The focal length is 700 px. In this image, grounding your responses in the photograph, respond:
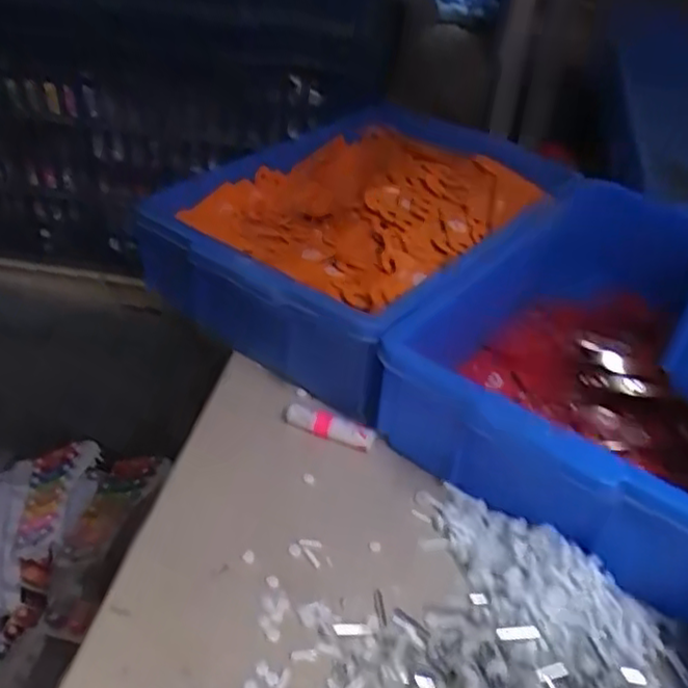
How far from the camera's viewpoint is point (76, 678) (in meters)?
0.36

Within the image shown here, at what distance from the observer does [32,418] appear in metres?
1.24

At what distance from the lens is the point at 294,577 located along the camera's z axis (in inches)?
16.60

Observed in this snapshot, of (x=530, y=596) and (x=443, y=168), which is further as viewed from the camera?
(x=443, y=168)

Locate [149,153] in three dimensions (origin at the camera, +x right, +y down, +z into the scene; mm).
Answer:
(-290, -284, 1044)

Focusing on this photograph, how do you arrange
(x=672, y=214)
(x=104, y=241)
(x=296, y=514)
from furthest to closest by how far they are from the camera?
1. (x=104, y=241)
2. (x=672, y=214)
3. (x=296, y=514)

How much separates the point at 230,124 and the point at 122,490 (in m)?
0.63

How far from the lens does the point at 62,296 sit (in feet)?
3.96

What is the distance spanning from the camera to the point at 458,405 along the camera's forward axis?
0.42m

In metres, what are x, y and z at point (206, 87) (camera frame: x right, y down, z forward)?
(-0.201, -0.373, 1.024)

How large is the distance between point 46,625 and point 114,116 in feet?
2.35

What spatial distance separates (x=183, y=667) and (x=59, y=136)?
92.2 cm

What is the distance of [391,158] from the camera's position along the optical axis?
2.503ft

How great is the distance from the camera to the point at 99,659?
1.220 ft

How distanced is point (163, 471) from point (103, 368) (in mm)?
206

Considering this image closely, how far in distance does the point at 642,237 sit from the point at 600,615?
46.5cm

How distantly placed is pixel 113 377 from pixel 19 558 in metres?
0.32

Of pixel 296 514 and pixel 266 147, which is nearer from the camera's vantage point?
pixel 296 514

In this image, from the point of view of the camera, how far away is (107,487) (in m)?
1.21

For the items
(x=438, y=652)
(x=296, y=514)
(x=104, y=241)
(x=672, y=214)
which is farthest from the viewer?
(x=104, y=241)

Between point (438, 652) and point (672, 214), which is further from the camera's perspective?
point (672, 214)

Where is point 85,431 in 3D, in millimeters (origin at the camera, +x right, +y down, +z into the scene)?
(-453, 154, 1231)

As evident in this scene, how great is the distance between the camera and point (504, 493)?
0.45 m
